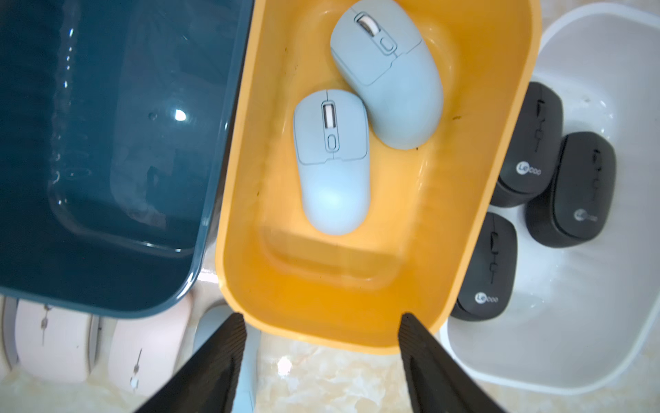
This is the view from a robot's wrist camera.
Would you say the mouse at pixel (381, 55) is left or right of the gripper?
right
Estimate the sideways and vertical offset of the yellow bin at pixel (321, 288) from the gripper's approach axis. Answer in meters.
0.003 m to the left / 0.070 m down
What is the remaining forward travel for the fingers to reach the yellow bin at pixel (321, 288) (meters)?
~0.089 m
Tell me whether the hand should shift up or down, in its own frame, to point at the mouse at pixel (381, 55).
up
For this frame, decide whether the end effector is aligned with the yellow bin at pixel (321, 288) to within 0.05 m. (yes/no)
no
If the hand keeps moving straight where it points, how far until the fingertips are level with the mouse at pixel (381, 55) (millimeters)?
~121 mm
